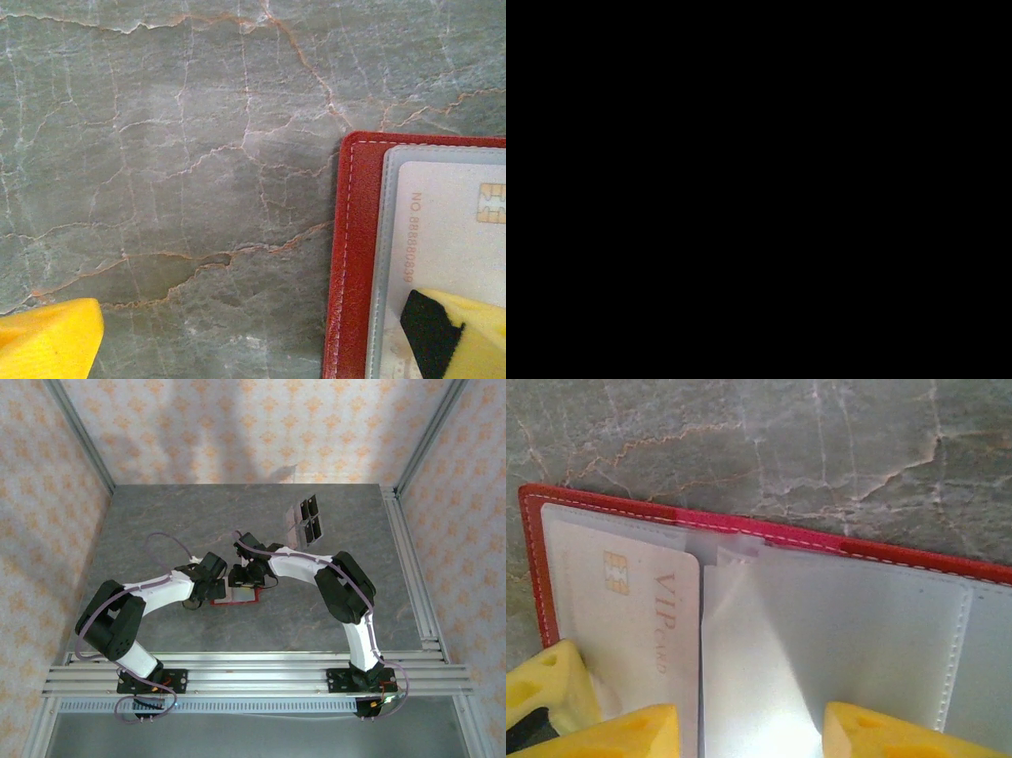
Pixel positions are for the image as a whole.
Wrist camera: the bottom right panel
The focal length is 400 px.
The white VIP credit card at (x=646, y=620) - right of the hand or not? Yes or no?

No.

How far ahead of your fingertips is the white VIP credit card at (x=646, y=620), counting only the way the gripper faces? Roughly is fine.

3 cm.

